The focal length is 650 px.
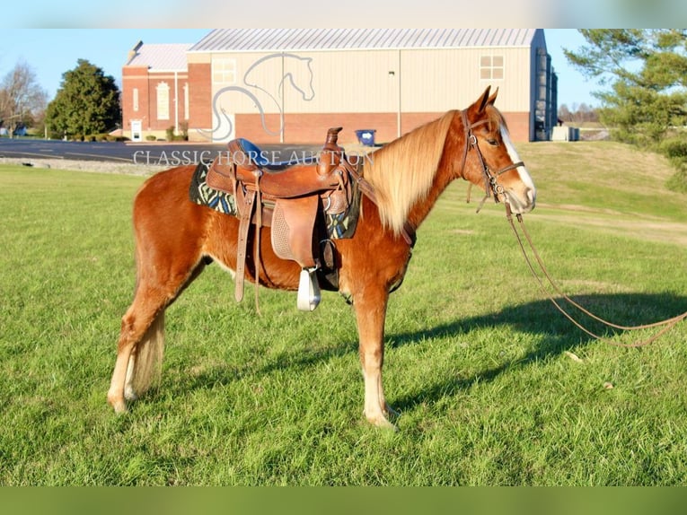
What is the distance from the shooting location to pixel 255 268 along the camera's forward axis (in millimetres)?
4594

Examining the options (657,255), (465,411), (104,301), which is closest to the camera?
(465,411)

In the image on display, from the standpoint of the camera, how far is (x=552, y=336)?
246 inches

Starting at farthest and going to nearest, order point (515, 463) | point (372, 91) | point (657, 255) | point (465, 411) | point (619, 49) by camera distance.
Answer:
point (372, 91) > point (619, 49) > point (657, 255) > point (465, 411) > point (515, 463)

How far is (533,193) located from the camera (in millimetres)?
4257

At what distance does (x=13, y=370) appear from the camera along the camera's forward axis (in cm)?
504

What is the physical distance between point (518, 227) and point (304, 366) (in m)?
9.91

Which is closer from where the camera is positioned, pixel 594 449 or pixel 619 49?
pixel 594 449

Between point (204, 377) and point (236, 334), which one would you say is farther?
point (236, 334)

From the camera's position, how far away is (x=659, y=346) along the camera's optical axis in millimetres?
5986

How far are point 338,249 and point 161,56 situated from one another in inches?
2493

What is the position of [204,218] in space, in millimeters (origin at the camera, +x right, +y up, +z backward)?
(-998, 280, -4653)

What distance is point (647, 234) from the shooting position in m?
17.1

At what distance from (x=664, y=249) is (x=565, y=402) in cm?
992

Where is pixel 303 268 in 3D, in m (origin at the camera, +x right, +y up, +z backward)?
(-0.27, -0.08, -4.43)

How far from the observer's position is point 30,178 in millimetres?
22523

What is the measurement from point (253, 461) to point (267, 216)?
1692 mm

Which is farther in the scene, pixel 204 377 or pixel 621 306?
pixel 621 306

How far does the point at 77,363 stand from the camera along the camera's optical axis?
17.2ft

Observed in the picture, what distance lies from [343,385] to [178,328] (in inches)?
87.1

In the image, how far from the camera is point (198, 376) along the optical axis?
5.13 metres

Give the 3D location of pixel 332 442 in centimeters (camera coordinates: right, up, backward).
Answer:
(-7, -113, -396)

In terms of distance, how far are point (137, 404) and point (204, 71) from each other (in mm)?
42780
